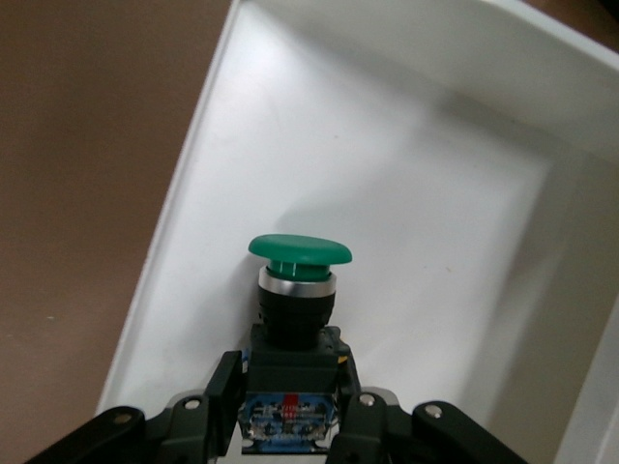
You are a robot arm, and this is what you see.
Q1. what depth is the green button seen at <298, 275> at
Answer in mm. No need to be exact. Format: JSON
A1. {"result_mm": 124}

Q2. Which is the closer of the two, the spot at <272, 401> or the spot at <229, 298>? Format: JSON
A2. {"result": "spot at <272, 401>"}

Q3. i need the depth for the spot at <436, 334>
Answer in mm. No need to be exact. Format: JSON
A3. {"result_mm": 175}

